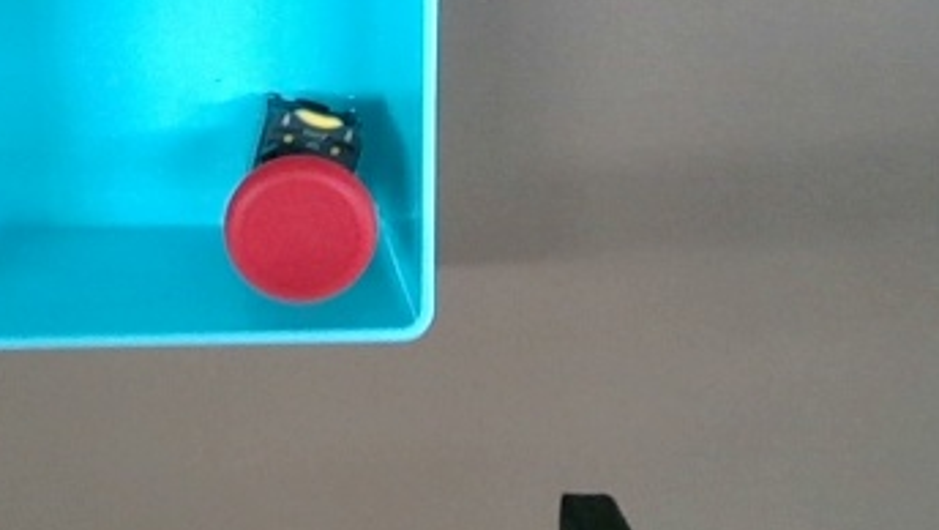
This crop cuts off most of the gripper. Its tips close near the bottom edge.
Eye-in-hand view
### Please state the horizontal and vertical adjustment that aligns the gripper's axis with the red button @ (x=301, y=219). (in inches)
You'd move 0.2 in right and 1.2 in up.

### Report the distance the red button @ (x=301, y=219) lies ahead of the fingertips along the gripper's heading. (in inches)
Looks like 4.0 in.

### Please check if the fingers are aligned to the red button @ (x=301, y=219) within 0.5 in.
Nope.

